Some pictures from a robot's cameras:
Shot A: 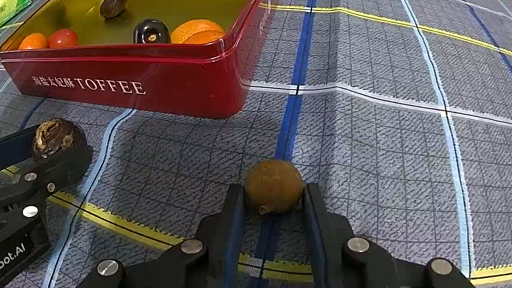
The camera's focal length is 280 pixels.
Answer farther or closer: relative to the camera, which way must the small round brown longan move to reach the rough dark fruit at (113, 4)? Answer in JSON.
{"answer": "farther"}
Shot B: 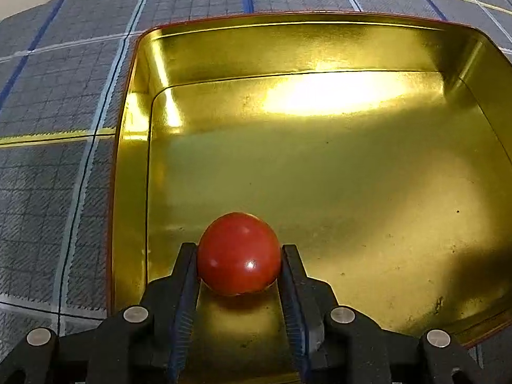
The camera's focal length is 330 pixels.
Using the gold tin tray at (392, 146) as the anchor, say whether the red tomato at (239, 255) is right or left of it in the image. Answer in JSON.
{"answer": "left"}
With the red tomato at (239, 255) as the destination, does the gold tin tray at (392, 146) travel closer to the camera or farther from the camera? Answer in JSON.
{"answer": "closer"}
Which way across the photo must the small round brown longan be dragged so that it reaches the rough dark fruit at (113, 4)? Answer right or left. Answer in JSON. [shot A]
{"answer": "left"}
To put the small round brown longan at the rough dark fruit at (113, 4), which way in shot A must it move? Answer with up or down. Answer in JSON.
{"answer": "up"}
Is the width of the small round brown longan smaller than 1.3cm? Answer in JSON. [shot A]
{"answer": false}
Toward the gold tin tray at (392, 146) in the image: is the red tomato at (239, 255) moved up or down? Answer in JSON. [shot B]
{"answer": "up"}
